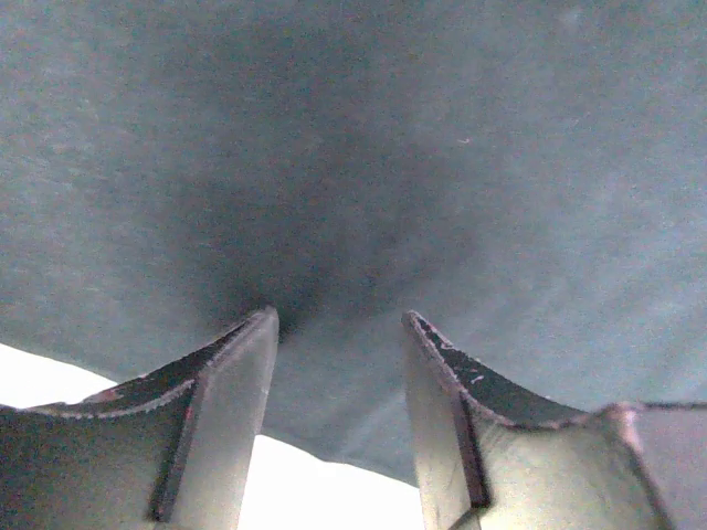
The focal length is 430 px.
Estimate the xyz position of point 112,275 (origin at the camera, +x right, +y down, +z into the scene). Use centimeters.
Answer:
(-7.1, 0.2, 12.7)

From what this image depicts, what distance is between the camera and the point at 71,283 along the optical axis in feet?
0.413

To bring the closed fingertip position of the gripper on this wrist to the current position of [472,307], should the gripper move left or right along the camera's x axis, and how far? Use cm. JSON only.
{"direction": "right", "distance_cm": 5.3}

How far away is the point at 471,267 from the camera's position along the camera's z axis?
157 millimetres

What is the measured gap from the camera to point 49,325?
13.3 cm

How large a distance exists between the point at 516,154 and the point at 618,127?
36 millimetres

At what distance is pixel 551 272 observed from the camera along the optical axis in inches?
6.64

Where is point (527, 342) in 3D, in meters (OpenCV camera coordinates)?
(0.077, 0.033, 0.189)

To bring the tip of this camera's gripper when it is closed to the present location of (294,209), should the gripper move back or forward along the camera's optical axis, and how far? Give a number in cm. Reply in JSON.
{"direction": "back", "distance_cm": 2.0}

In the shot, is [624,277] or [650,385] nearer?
[624,277]

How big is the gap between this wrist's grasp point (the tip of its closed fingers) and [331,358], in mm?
25

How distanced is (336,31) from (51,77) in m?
0.067

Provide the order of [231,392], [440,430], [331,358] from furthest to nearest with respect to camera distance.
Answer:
[331,358]
[231,392]
[440,430]

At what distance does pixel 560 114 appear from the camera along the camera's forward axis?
0.133 metres

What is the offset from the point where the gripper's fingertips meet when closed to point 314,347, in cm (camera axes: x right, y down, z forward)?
(-0.8, 1.2, 1.3)

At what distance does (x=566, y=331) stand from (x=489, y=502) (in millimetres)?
152

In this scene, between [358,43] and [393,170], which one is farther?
[393,170]

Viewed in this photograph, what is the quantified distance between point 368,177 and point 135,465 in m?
0.095

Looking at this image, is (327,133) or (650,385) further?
(650,385)

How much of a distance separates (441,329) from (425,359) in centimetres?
7.4

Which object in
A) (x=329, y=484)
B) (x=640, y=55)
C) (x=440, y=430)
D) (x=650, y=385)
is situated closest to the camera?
(x=440, y=430)

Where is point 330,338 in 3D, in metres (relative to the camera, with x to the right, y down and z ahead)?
(-0.008, 0.026, 0.161)

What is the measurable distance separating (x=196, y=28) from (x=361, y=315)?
0.333ft

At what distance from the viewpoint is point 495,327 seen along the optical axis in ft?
0.586

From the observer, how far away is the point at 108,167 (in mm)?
109

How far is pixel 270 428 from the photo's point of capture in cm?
18.4

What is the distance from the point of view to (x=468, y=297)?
0.165 m
